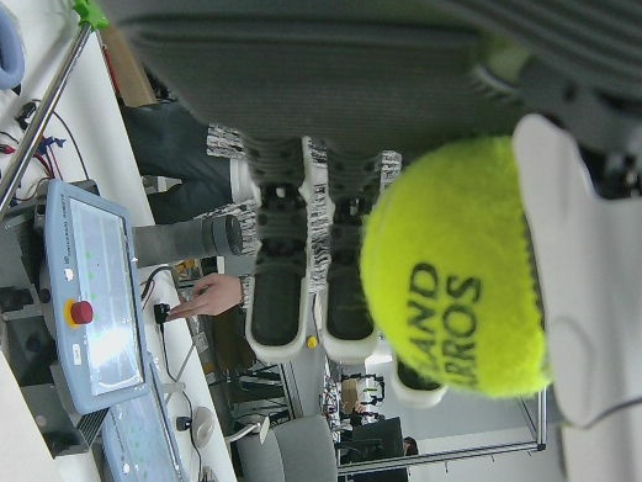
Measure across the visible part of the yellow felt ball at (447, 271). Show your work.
Actual size ~ 4.8 cm
Opposite edges: (428, 152), (467, 390)
Apparent size = sqrt((467 - 428)**2 + (390 - 152)**2) = 241 px
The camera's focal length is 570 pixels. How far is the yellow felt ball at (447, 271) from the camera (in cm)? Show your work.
Depth = focal length * actual size / apparent size = 570 * 4.8 / 241 = 11.4 cm
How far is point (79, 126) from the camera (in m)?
1.012
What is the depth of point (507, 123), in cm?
9.4
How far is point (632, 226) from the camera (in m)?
0.071
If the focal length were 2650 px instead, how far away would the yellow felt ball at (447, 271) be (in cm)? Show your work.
Depth = focal length * actual size / apparent size = 2650 * 4.8 / 241 = 52.8 cm
